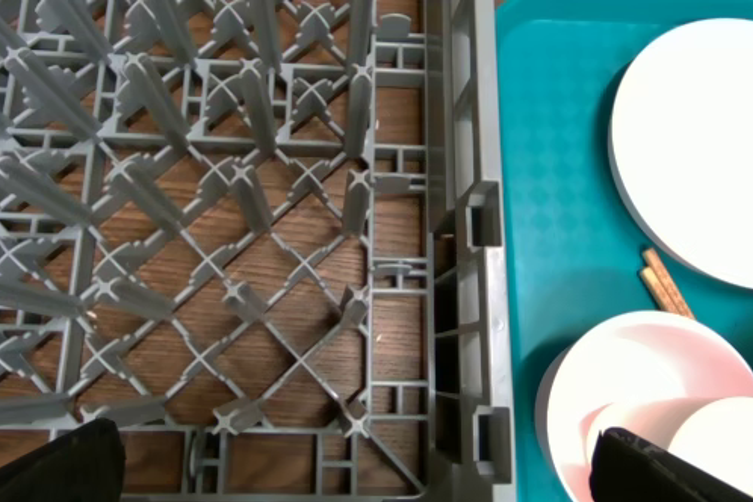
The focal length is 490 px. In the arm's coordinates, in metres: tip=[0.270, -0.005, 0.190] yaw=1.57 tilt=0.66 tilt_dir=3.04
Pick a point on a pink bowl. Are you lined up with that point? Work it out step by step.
Pink bowl: pixel (632, 384)
Going straight down, the gripper lands at: (333, 399)
Error right in the image ≈ 0.161 m
Error up in the image ≈ 0.009 m
Image right, in the arm's axes = (cos(yaw), sin(yaw)) = (cos(1.57), sin(1.57)) = (0.001, 1.000)
Image up, in the arm's axes = (-sin(yaw), cos(yaw)) = (-1.000, 0.001)
Move = error right × image right + error up × image up = 0.161 × (0.001, 1.000) + 0.009 × (-1.000, 0.001) = (-0.009, 0.161) m
New position = tip + move = (0.270, -0.005) + (-0.009, 0.161) = (0.261, 0.156) m
Distance to move = √((-0.009)² + 0.161²) = 0.161 m
Lined up (within 0.02 m)? 0.161 ≥ 0.02, so no
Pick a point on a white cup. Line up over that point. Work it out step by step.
White cup: pixel (750, 463)
Going straight down, the gripper lands at: (333, 399)
Error right in the image ≈ 0.176 m
Error up in the image ≈ -0.023 m
Image right, in the arm's axes = (cos(yaw), sin(yaw)) = (cos(1.57), sin(1.57)) = (0.001, 1.000)
Image up, in the arm's axes = (-sin(yaw), cos(yaw)) = (-1.000, 0.001)
Move = error right × image right + error up × image up = 0.176 × (0.001, 1.000) + (-0.023) × (-1.000, 0.001) = (0.023, 0.176) m
New position = tip + move = (0.270, -0.005) + (0.023, 0.176) = (0.293, 0.171) m
Distance to move = √(0.023² + 0.176²) = 0.177 m
Lined up to begin with (within 0.02 m)? 0.177 ≥ 0.02, so no
